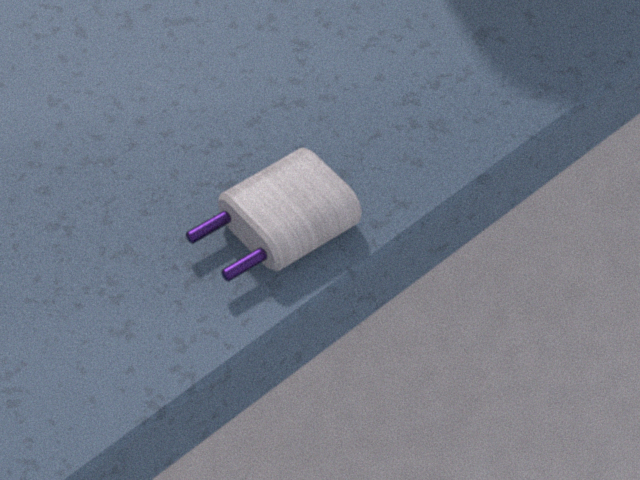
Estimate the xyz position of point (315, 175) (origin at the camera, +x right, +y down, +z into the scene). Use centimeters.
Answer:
(-0.1, -2.0, 61.1)

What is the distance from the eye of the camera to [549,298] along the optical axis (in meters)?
1.46

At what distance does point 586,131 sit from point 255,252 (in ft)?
0.44

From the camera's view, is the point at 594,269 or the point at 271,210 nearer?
the point at 271,210

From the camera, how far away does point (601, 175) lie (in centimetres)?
153.5

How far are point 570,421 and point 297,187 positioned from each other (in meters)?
0.81

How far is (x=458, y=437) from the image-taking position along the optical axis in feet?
4.52

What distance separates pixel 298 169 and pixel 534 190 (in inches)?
3.70

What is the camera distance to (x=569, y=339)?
143.3 centimetres

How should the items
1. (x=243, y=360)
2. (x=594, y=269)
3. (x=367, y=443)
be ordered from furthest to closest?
(x=594, y=269), (x=367, y=443), (x=243, y=360)

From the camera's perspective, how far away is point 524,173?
64.9 cm

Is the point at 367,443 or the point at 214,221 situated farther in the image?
the point at 367,443

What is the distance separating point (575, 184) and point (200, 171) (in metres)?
0.93

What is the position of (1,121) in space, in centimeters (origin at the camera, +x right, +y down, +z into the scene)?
(-10.6, -4.0, 64.9)

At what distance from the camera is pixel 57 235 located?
24.28 inches

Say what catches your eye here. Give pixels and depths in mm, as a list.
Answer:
- charger (283,212): 601 mm

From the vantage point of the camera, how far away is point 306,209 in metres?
0.60

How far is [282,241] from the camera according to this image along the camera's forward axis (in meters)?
0.60
